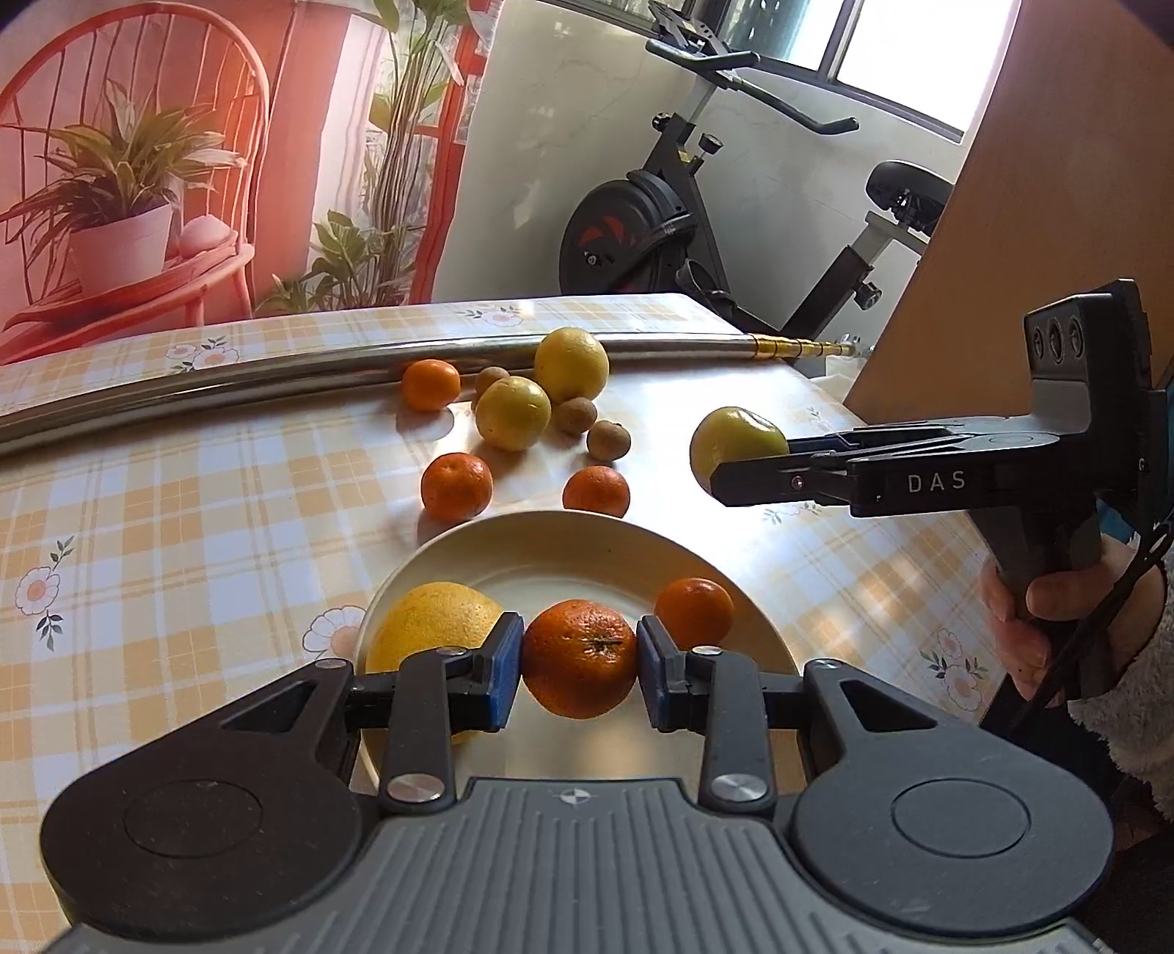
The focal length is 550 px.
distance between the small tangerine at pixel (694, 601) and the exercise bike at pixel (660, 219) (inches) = 46
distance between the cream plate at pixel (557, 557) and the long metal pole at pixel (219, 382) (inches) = 9
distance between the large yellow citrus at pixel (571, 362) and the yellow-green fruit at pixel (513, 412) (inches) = 3
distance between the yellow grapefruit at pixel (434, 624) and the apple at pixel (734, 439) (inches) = 6
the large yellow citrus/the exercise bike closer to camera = large yellow citrus
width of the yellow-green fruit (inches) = 2
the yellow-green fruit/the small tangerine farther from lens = yellow-green fruit
